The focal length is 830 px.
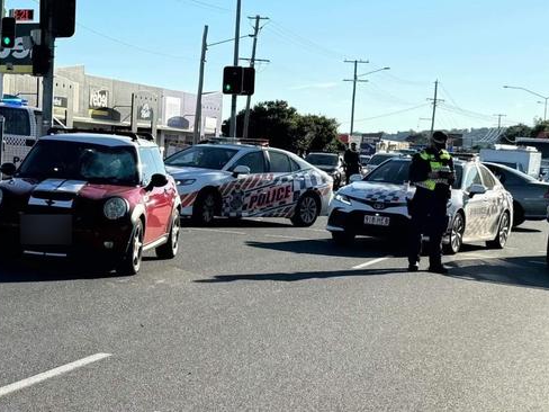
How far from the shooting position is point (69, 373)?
17.3ft

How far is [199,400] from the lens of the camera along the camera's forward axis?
16.0 feet

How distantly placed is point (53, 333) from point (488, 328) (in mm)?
3819

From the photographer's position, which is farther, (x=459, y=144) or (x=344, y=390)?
(x=459, y=144)

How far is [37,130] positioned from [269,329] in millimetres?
14658

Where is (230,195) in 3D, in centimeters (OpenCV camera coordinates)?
(-81, -19, 1506)

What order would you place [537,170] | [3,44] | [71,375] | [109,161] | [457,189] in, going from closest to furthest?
[71,375], [109,161], [457,189], [3,44], [537,170]

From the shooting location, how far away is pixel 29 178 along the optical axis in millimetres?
9215

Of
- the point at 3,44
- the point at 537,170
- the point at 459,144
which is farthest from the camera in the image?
the point at 459,144

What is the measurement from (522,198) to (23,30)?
32.2m

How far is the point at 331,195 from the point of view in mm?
17459

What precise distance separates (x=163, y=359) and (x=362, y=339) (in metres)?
1.79

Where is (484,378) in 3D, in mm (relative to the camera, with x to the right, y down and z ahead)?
(1450, 1194, 5767)

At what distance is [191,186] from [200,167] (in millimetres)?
934

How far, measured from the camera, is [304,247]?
1296 centimetres

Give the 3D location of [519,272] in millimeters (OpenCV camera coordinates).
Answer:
(3392, 928, 11572)

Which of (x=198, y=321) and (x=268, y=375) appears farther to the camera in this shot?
(x=198, y=321)

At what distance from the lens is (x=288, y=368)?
5713 millimetres

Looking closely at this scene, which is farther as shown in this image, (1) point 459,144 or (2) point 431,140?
(1) point 459,144

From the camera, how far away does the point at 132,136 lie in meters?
10.2

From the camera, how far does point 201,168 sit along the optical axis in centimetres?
1522

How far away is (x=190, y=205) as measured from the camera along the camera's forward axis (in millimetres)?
14572

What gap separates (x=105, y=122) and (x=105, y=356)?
4458cm
